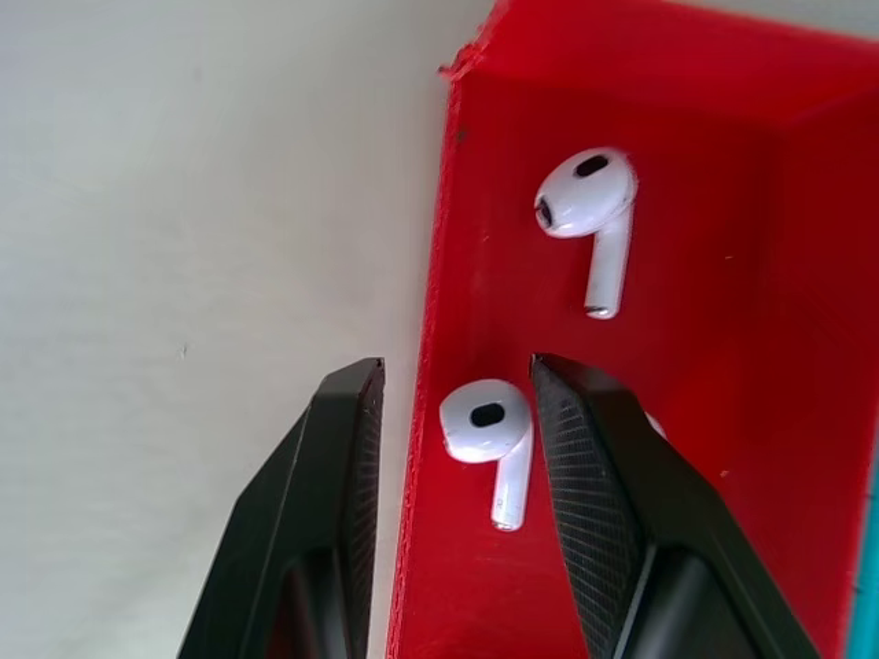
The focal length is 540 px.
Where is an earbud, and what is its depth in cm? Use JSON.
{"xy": [486, 424], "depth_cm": 11.1}
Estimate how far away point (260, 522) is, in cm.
6.1
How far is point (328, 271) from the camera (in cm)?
12.5
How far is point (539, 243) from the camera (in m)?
0.126
